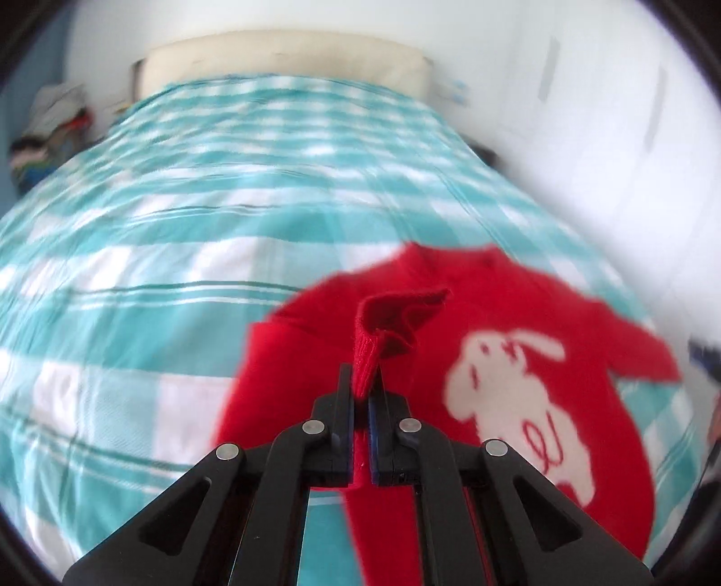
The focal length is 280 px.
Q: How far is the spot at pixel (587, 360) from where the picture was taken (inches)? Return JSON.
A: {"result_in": 10}
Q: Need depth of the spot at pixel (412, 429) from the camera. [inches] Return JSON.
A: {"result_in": 3}
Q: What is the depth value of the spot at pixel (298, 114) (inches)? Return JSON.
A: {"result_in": 36}
